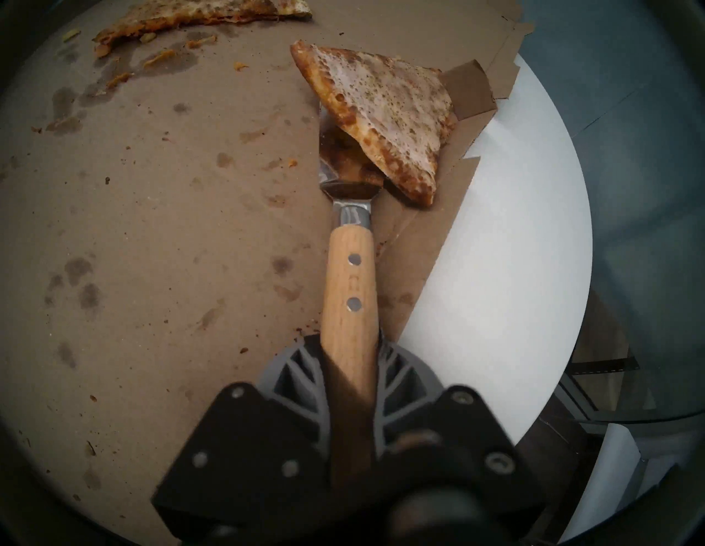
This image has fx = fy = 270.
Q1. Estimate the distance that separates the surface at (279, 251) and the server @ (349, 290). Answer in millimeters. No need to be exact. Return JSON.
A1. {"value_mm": 62}

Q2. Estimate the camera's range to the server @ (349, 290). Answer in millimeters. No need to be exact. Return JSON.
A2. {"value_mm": 107}

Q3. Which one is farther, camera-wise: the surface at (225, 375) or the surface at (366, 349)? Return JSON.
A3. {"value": "surface at (225, 375)"}

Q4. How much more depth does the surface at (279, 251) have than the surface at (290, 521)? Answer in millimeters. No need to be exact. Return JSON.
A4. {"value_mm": 111}

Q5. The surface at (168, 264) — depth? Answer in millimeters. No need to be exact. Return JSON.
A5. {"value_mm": 130}

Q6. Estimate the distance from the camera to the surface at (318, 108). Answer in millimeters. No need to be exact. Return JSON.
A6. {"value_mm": 193}

